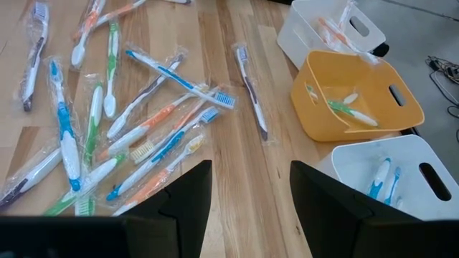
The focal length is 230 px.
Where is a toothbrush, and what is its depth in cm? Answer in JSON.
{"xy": [209, 114], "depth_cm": 33.5}
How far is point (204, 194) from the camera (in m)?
0.086
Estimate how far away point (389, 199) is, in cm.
32.7
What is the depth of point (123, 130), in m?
0.289
